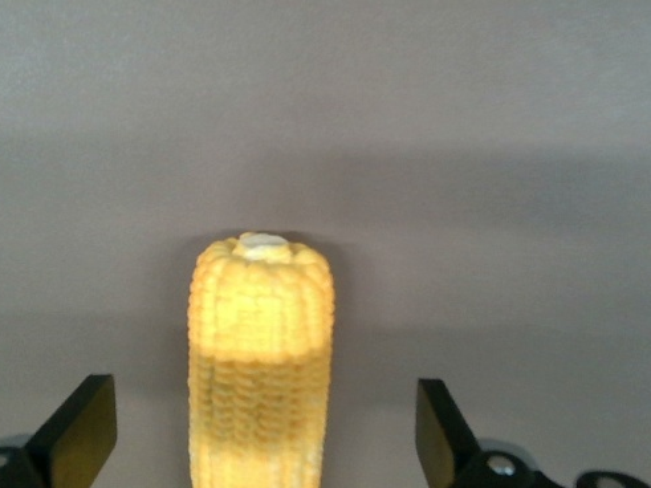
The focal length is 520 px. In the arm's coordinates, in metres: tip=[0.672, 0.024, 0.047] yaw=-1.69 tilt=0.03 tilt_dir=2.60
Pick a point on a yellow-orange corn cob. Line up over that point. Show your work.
Yellow-orange corn cob: pixel (261, 300)
Going straight down, the gripper lands at: (270, 389)
Error right in the image ≈ -0.001 m
Error up in the image ≈ 0.029 m
Image right, in the arm's axes = (cos(yaw), sin(yaw)) = (cos(-1.69), sin(-1.69)) = (-0.119, -0.993)
Image up, in the arm's axes = (-sin(yaw), cos(yaw)) = (0.993, -0.119)
Move = error right × image right + error up × image up = -0.001 × (-0.119, -0.993) + 0.029 × (0.993, -0.119) = (0.029, -0.002) m
New position = tip + move = (0.672, 0.024) + (0.029, -0.002) = (0.701, 0.022) m
Distance to move = √(0.029² + (-0.002)²) = 0.029 m
Lined up to begin with (within 0.02 m)? 0.029 ≥ 0.02, so no
